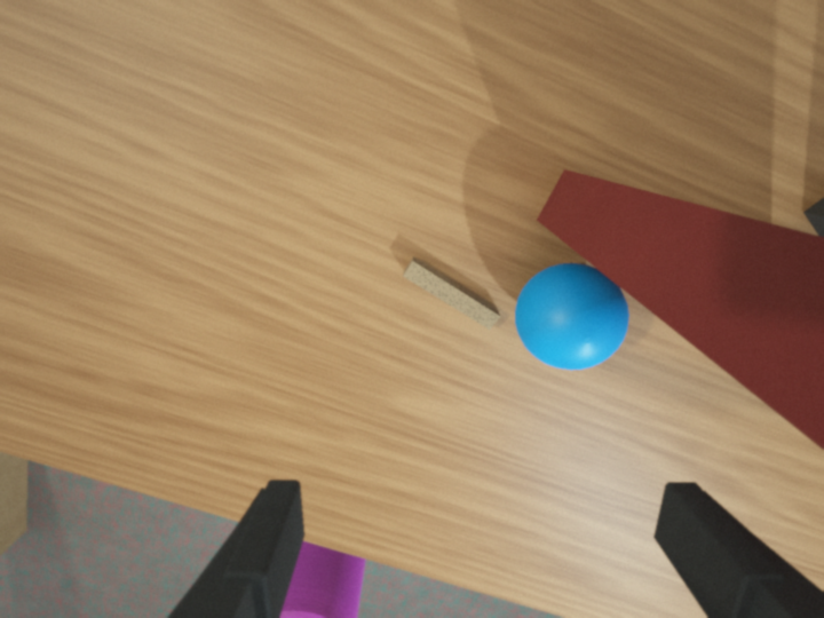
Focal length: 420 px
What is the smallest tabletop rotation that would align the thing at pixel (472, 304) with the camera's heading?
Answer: 62 degrees.
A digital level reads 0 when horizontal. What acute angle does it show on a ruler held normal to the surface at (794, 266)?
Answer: 0 degrees.
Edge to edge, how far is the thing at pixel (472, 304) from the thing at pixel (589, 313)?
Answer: 1.1 cm.
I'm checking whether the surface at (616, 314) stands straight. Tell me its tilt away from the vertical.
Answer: 50 degrees.
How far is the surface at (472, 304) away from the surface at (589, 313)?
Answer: 6.8 cm.
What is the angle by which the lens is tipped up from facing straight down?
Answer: 23 degrees.
